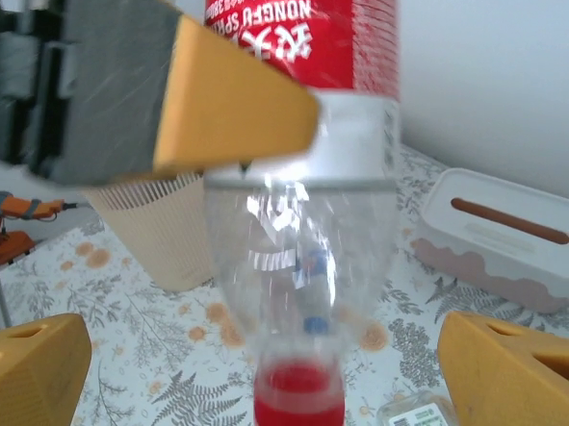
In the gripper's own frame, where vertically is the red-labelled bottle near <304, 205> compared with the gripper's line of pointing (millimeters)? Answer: up 24 mm
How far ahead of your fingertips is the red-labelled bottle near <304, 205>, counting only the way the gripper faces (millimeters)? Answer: 21 mm
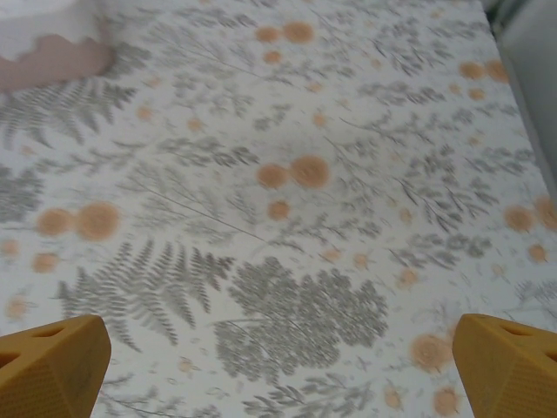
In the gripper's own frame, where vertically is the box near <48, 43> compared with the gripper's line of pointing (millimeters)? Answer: up 69 mm
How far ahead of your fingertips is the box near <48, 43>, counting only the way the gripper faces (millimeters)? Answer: 307 mm
